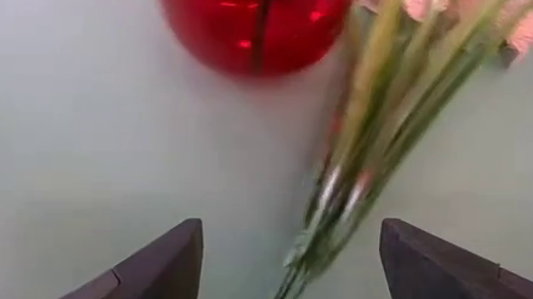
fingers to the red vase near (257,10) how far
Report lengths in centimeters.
It measures 7.2 centimeters.
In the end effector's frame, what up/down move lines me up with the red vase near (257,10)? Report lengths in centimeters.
Move the gripper 6.0 centimeters up.
